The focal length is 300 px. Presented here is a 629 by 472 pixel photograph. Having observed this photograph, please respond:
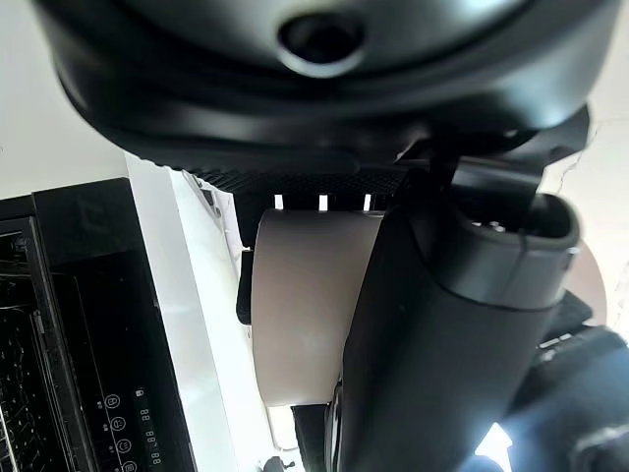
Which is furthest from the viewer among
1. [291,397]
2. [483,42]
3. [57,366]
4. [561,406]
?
[57,366]

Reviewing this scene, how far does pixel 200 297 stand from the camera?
0.325 m

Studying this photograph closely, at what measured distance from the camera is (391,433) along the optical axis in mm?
67

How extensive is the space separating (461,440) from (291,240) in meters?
0.068

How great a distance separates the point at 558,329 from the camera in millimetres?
93

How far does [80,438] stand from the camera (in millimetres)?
313

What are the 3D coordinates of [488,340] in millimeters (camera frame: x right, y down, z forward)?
(30, 17, 55)

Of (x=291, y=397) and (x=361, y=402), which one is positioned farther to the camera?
(x=291, y=397)

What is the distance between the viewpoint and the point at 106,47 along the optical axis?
4.3 centimetres

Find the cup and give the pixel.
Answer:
(306, 304)

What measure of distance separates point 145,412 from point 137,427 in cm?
1.9

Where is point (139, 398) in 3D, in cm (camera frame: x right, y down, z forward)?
(-20.4, 16.3, 32.0)

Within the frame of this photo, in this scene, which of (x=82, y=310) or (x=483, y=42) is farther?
(x=82, y=310)

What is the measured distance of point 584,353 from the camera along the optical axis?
0.064 metres

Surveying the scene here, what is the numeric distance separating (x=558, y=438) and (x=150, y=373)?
1.197ft

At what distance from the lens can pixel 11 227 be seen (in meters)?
0.304

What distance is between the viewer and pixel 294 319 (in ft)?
0.294

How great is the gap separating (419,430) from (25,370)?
438mm
